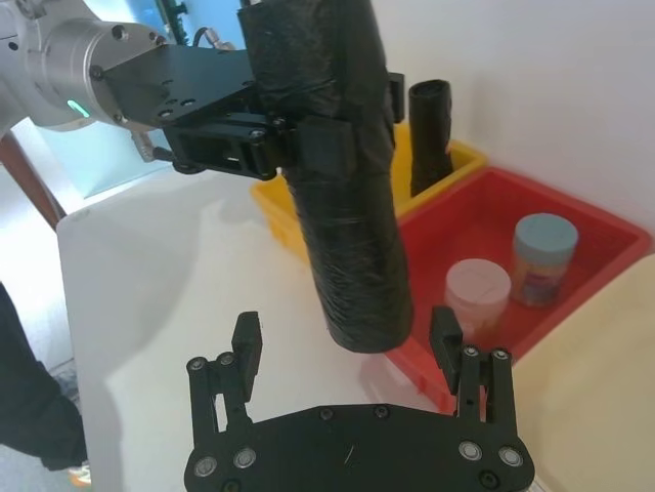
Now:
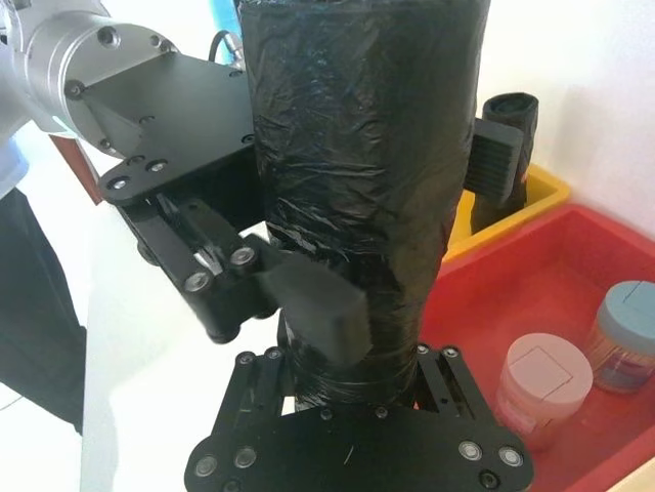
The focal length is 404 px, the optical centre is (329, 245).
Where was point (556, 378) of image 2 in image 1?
[483, 287]
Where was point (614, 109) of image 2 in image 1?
[507, 87]
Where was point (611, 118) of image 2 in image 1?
[506, 94]
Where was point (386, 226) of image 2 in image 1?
[345, 115]
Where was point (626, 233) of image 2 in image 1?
[529, 183]
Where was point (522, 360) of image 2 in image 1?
[457, 278]
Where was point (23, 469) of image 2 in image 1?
out of view
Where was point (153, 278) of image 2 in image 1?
[130, 275]
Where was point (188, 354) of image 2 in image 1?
[175, 333]
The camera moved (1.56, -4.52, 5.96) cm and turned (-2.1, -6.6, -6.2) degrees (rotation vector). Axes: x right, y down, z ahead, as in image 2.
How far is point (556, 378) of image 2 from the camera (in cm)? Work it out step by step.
Same point in image 1: (483, 287)
Lens distortion: small
Corrected for the turn = (483, 287) rotated by (2.1, 6.6, 6.2) degrees = (533, 294)
Disparity in y = 294 - 378 = -84 px
Pixels from centre = 294 - 245 = 49 px
Depth = (focal length * move down - pixels from centre * move ahead) / disparity = (404 * (-4.52) - 49 * 5.96) / (-84) = (-1826.08 - 292.04) / (-84) = -2118.12 / (-84) = 25.2 cm
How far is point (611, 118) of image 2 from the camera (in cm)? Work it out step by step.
Same point in image 1: (506, 94)
Lens distortion: small
Corrected for the turn = (506, 94) rotated by (2.1, 6.6, 6.2) degrees = (586, 91)
Disparity in y = 91 - 118 = -27 px
Pixels from centre = 91 - 245 = -154 px
Depth = (focal length * move down - pixels from centre * move ahead) / disparity = (404 * (-4.52) - (-154) * 5.96) / (-27) = (-1826.08 - (-917.84)) / (-27) = -908.24 / (-27) = 33.6 cm
